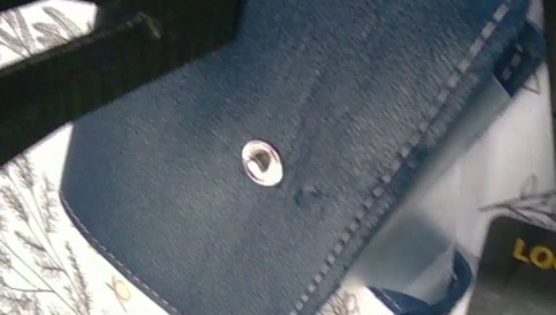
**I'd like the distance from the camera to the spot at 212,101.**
4.5 inches.

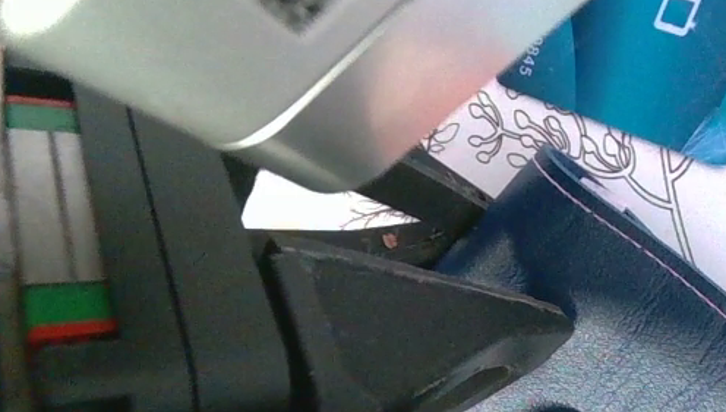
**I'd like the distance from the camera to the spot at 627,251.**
4.5 inches.

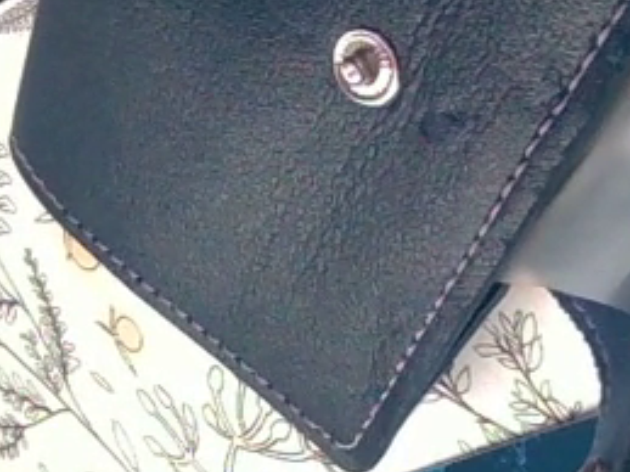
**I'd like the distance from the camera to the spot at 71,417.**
8.6 inches.

